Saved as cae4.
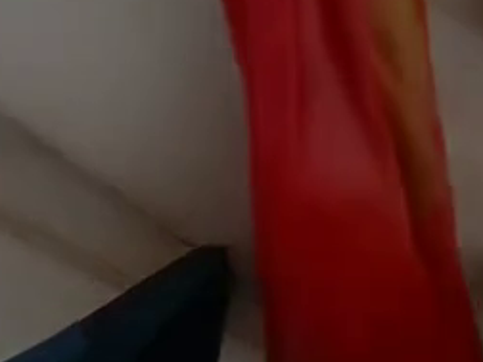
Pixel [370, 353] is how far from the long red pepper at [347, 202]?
21 millimetres

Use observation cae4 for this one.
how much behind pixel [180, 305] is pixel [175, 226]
29 millimetres

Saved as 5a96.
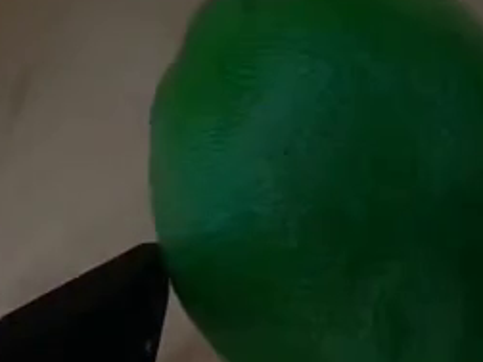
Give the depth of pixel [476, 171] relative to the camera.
85 millimetres

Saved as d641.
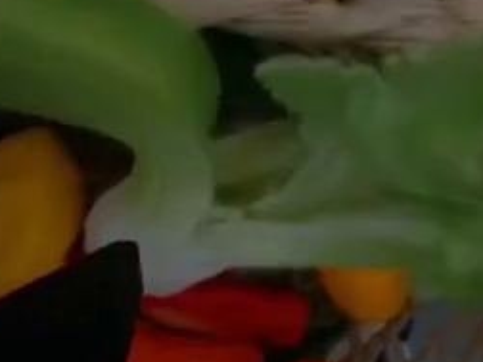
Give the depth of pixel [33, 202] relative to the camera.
264 millimetres

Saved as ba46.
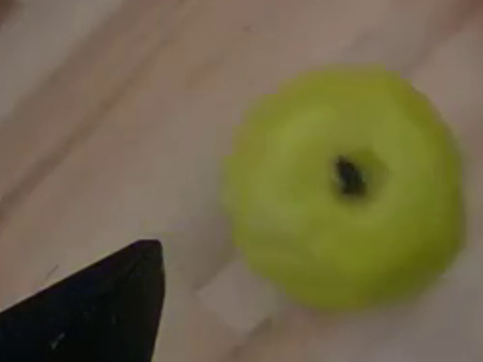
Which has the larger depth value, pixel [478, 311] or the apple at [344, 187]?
pixel [478, 311]

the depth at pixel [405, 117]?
161 millimetres

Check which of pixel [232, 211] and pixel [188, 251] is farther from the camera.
pixel [188, 251]

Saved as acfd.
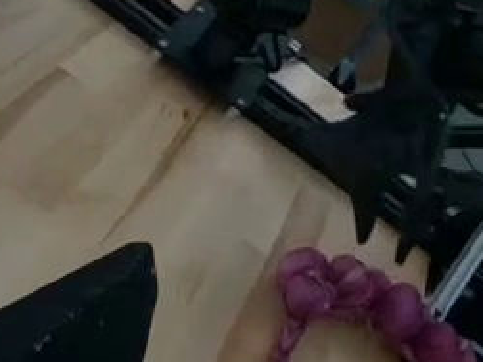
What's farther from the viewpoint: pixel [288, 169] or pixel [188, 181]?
pixel [288, 169]

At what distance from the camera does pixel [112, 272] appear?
93 millimetres

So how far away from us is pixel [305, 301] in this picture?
581 millimetres

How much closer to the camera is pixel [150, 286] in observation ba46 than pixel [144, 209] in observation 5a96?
56 millimetres

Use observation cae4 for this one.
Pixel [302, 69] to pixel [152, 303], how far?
35 millimetres

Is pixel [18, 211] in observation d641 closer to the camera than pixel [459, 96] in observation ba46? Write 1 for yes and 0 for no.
0

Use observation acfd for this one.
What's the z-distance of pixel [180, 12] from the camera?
786 millimetres

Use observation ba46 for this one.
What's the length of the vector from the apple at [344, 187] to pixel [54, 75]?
122 millimetres

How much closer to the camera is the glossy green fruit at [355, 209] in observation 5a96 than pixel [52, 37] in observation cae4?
21 millimetres

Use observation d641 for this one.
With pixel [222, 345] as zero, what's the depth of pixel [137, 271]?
-216 millimetres

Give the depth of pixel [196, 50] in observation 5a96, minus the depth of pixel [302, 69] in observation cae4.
21 millimetres

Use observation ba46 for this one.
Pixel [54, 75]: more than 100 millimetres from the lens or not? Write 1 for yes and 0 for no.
1

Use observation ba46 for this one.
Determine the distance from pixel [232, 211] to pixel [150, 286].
75 millimetres

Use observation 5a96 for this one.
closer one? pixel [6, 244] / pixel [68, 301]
pixel [68, 301]

